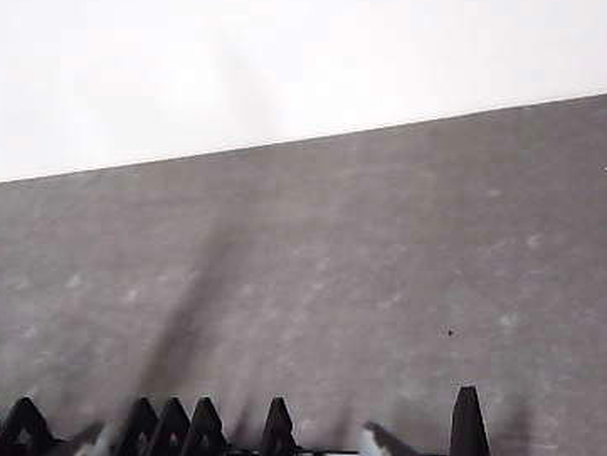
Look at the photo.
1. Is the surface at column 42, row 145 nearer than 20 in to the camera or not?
No.
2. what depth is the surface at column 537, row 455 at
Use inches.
Roughly 18.1 in.
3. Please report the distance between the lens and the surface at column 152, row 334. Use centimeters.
Roughly 63.9 cm.
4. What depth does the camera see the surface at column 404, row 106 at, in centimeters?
Roughly 78.1 cm.
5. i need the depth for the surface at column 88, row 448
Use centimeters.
Roughly 11.0 cm.
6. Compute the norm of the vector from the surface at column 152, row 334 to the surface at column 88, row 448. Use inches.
Roughly 21.3 in.
